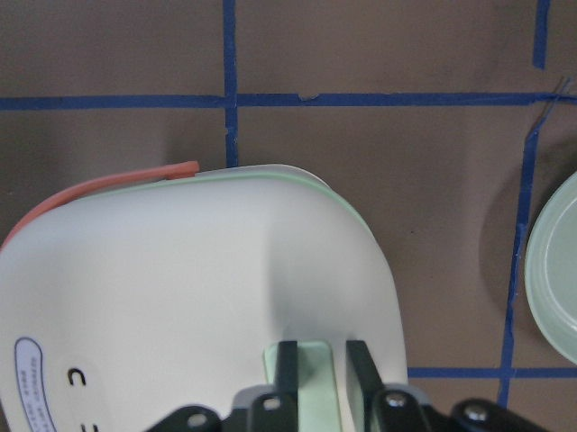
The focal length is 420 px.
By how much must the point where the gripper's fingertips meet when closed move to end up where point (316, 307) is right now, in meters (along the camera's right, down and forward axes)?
(-0.001, -0.021, 0.006)

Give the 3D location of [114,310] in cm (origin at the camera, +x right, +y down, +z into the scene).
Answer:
(-7.1, 3.8, 17.0)

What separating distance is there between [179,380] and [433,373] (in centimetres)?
27.6

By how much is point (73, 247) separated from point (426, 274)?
0.28 meters

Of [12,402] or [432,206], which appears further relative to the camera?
[432,206]

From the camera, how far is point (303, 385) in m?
0.15

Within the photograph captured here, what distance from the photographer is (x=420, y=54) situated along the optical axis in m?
0.33

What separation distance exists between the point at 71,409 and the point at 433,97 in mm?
313

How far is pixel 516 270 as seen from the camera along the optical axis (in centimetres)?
35.6

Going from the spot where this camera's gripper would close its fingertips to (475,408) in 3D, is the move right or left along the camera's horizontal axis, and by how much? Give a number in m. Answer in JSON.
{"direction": "right", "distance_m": 0.035}

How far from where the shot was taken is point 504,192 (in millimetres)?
345

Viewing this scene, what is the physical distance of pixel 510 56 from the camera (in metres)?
0.33

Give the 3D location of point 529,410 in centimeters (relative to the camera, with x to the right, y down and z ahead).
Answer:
(21.8, 17.8, 38.0)

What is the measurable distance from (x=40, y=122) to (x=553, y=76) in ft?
1.36

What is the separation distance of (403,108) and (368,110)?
2.8 cm

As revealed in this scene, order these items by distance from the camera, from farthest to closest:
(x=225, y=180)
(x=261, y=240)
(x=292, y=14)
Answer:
(x=292, y=14) > (x=225, y=180) > (x=261, y=240)

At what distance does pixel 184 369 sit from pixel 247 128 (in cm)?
21.4

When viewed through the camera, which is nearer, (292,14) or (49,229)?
(49,229)

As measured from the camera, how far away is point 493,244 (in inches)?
13.90

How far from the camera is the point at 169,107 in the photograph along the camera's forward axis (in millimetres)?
338

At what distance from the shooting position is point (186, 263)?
0.542 feet

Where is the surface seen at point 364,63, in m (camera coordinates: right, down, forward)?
(0.058, -0.120, 0.329)

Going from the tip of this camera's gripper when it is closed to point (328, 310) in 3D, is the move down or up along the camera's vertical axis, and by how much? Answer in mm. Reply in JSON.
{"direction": "up", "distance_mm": 20}

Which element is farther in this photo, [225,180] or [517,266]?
[517,266]

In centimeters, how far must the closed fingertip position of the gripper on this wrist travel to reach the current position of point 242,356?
3.3

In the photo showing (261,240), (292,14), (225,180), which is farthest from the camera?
(292,14)

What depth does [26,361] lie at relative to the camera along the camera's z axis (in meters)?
0.19
